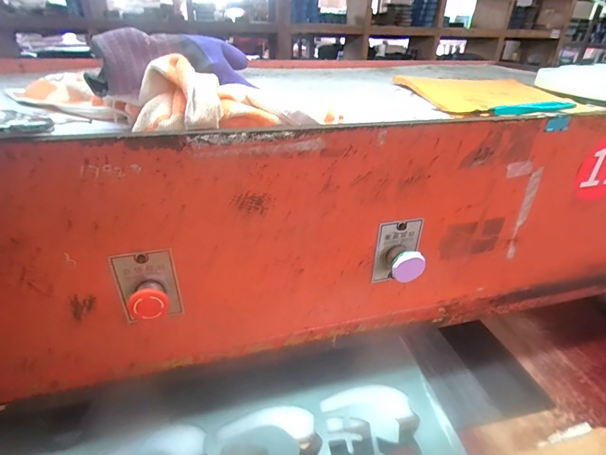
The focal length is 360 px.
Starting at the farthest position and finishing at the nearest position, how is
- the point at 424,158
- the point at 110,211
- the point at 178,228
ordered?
the point at 424,158
the point at 178,228
the point at 110,211

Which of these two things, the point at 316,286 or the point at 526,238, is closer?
the point at 316,286

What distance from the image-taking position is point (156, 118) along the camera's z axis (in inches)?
13.27

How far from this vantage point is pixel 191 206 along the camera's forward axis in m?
0.347

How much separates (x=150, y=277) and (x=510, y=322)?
61.9 centimetres

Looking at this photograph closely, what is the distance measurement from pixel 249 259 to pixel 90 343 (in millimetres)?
198

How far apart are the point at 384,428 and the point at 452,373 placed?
0.166 m

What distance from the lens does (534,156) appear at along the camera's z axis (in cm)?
43.9

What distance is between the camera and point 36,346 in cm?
37.9

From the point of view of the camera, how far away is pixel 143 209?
0.333 m

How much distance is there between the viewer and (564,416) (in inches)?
19.92

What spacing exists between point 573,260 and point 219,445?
1.929 feet

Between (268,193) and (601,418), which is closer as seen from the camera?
(268,193)

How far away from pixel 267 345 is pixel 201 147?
10.50 inches

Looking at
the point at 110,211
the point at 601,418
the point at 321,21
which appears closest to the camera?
the point at 110,211

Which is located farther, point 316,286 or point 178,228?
point 316,286

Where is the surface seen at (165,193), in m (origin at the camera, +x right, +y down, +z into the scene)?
(-0.129, -0.032, 0.334)

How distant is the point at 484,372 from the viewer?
56.0 centimetres

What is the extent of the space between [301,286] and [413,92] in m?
0.393

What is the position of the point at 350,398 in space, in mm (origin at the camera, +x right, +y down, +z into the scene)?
(63, 227, 473)

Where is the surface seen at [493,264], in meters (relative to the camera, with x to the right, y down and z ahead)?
(0.279, 0.054, 0.523)

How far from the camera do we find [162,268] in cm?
37.1

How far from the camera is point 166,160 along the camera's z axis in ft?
1.043
